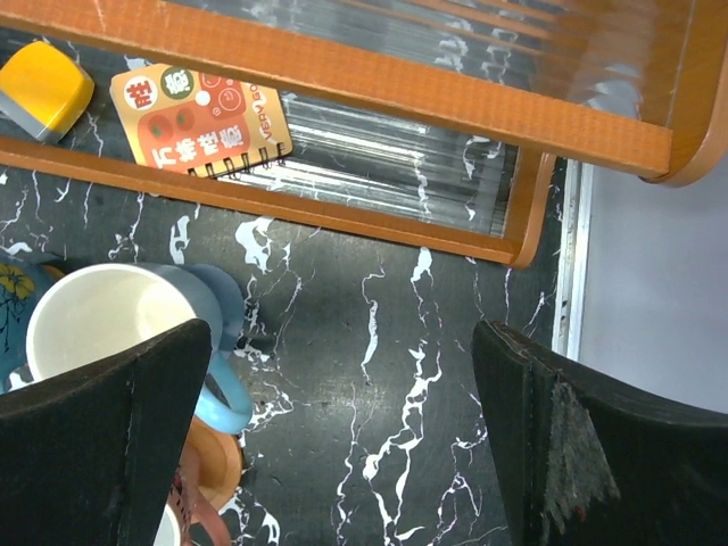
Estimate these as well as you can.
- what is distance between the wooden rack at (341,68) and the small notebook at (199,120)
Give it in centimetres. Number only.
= 16.9
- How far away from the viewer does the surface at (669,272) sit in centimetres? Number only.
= 30.0
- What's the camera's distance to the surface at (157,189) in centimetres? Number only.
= 28.5
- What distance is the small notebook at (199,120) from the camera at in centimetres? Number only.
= 29.9
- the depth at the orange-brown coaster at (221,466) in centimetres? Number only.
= 32.6
